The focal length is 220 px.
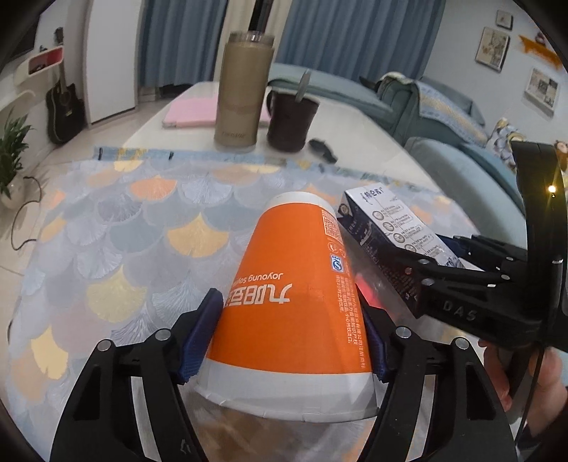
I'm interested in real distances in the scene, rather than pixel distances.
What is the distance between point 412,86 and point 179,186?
1.164m

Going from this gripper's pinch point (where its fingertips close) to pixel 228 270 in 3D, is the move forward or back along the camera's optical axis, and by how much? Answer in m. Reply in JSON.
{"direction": "forward", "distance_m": 0.044}

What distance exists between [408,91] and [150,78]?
207.4 centimetres

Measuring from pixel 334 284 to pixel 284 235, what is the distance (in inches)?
1.58

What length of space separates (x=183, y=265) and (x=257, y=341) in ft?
0.391

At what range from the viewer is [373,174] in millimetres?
365

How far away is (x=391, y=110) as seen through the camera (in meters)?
0.959

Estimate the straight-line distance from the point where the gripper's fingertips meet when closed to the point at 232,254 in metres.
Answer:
0.074

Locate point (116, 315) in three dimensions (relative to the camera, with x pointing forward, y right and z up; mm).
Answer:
(121, -127, -61)

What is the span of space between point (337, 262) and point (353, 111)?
0.849 metres

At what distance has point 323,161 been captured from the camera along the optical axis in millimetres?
349

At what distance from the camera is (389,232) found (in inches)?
6.54

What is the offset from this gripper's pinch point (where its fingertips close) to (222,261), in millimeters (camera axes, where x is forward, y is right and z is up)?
(48, -52, 12)

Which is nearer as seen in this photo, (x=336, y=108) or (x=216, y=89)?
(x=216, y=89)

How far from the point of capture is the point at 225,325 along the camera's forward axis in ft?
0.287

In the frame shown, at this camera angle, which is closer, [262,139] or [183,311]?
[183,311]

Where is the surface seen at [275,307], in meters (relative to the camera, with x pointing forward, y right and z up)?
(0.084, -0.004, -0.029)

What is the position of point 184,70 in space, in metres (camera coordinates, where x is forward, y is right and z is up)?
(1.386, -0.901, 1.475)

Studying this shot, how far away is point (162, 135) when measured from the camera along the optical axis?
1.034 feet

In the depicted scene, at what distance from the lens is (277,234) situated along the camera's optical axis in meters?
0.123

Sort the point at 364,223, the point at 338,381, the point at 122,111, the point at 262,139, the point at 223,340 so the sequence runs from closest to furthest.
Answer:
1. the point at 338,381
2. the point at 223,340
3. the point at 364,223
4. the point at 262,139
5. the point at 122,111

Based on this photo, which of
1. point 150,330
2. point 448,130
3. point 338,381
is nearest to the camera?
point 338,381

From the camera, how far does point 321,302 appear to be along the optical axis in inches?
3.35

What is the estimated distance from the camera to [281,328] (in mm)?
77

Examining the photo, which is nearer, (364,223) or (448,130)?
(364,223)

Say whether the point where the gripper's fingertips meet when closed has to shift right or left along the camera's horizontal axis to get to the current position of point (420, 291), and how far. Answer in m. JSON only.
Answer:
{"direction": "right", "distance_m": 0.077}
